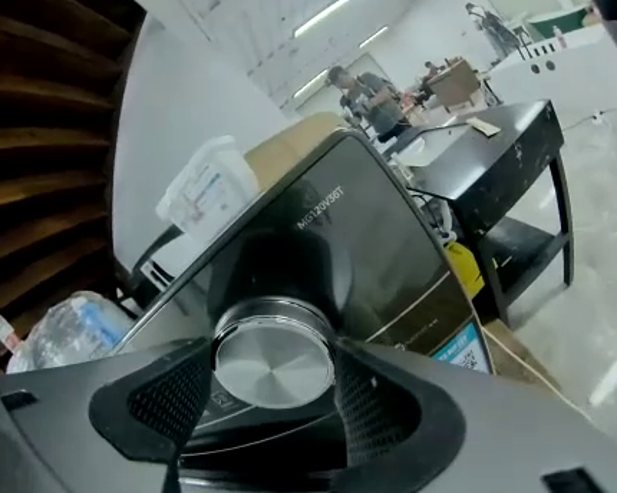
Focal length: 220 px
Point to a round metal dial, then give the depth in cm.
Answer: (274, 366), 9 cm
